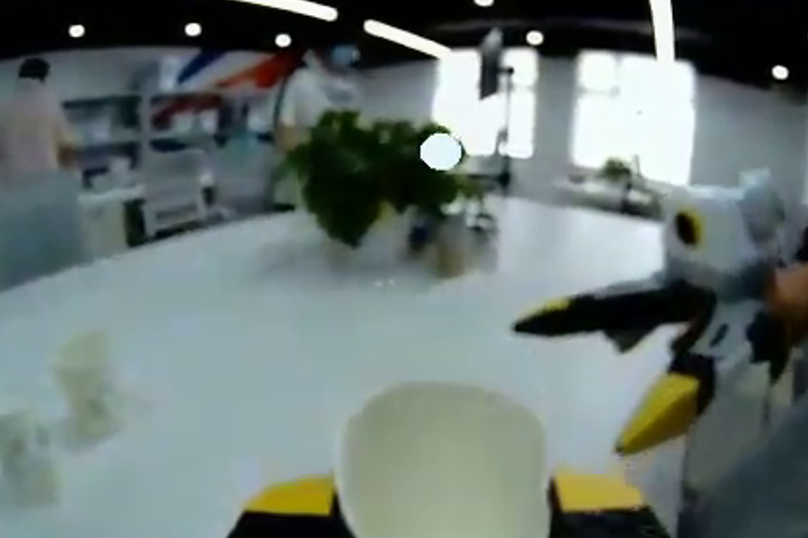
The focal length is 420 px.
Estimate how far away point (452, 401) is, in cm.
12.8
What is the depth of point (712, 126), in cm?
394.6
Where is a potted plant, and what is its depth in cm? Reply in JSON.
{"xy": [363, 177], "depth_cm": 65.4}
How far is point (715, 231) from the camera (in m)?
0.220
